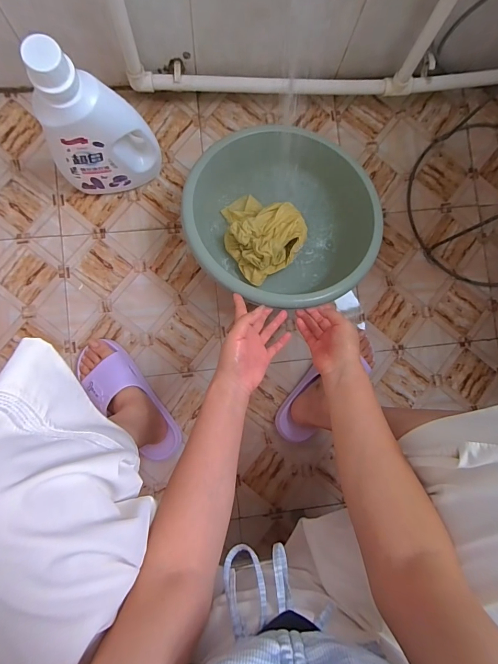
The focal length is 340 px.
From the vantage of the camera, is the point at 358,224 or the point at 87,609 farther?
the point at 358,224

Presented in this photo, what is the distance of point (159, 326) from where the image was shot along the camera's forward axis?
695 millimetres

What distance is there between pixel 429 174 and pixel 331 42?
330 millimetres

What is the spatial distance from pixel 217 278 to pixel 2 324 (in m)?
0.450

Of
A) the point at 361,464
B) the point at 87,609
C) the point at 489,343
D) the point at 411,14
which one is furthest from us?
the point at 489,343

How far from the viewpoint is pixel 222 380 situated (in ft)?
1.467

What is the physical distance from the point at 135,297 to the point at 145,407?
0.232 m

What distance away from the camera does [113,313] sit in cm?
69.3

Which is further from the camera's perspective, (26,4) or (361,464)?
(26,4)

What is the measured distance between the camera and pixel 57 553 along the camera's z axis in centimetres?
23.8

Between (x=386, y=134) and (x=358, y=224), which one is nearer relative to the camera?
(x=358, y=224)

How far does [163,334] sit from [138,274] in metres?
0.133

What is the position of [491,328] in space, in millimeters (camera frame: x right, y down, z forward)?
(528, -9, 746)

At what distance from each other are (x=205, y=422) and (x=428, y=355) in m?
0.540

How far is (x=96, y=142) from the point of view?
54.0 centimetres

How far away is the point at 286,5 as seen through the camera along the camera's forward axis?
0.581 meters

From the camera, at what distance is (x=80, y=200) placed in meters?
0.691

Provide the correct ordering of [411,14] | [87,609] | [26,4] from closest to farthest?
[87,609]
[26,4]
[411,14]

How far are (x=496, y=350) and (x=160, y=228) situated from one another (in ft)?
2.497

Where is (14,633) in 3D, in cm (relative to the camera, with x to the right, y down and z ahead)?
(-16.0, 20.7, 23.5)

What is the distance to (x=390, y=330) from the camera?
0.734 metres

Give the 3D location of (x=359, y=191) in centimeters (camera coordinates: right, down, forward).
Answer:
(20.0, -25.5, 62.0)

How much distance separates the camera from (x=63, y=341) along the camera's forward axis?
674mm
